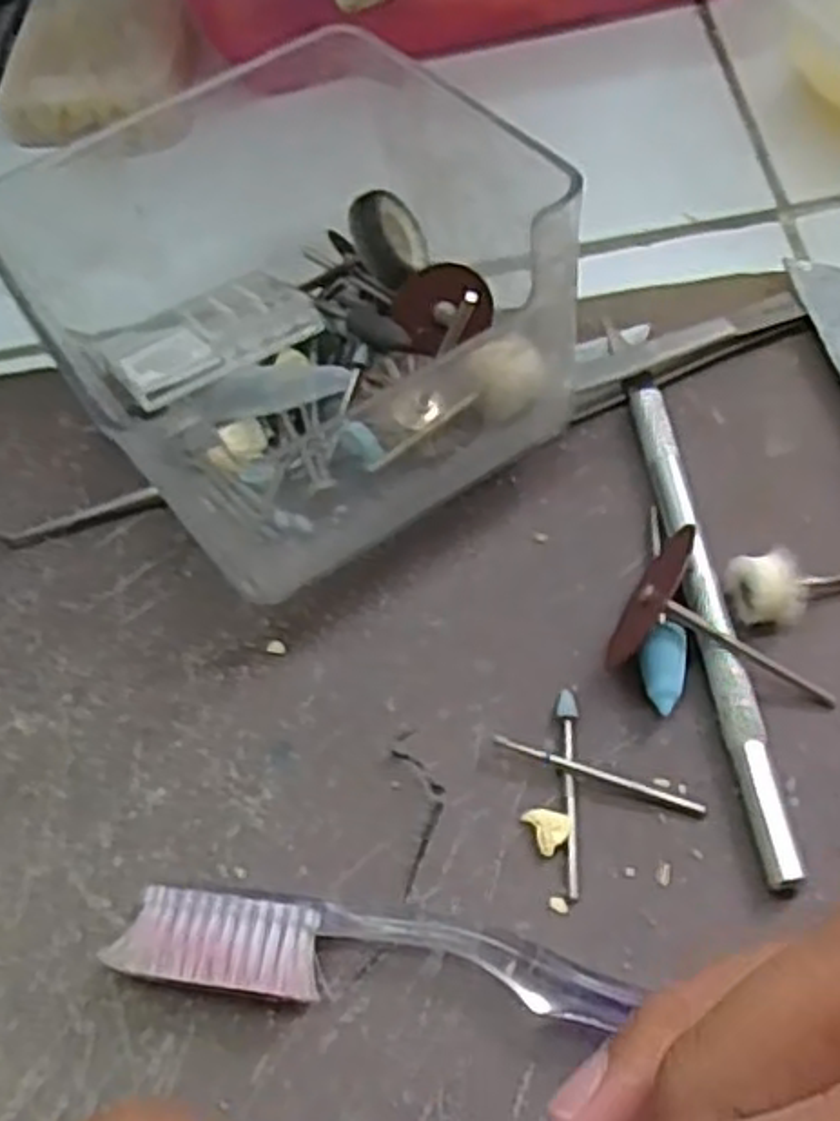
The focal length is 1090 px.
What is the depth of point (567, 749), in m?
0.219
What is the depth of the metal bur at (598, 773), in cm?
22.1
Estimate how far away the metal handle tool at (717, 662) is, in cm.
23.5
